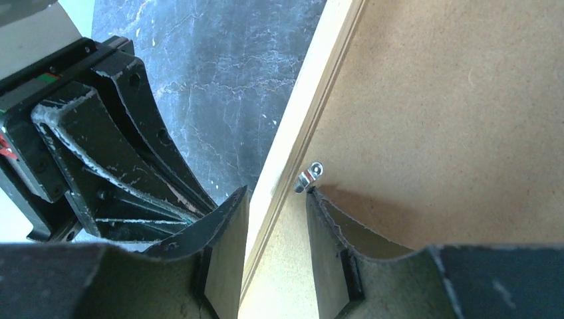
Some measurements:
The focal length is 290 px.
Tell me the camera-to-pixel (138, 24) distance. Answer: 33.3 cm
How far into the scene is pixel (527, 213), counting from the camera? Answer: 9.5 cm
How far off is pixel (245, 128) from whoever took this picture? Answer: 20.7 cm
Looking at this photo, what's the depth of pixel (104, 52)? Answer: 12.9 cm
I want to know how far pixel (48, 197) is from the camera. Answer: 12.3 cm
